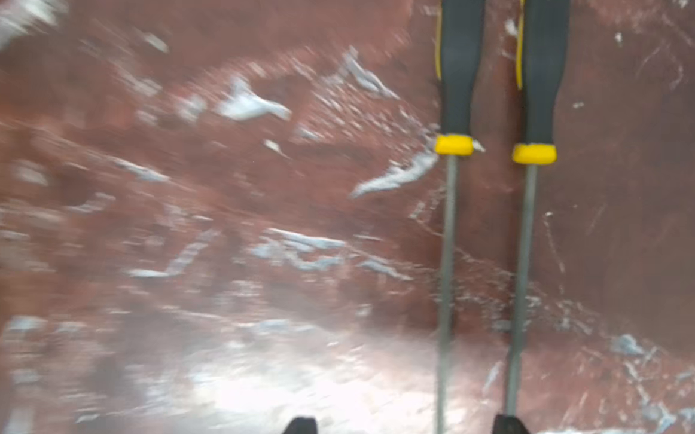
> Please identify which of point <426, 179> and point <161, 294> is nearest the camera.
Point <426, 179>.
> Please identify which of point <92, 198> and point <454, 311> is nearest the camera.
Point <454, 311>.
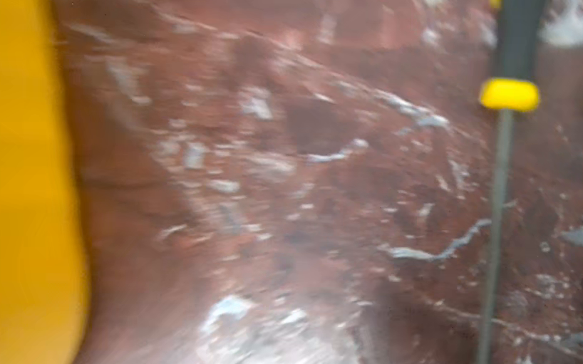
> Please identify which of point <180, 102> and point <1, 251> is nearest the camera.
Point <1, 251>.
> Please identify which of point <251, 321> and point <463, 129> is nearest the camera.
Point <463, 129>.
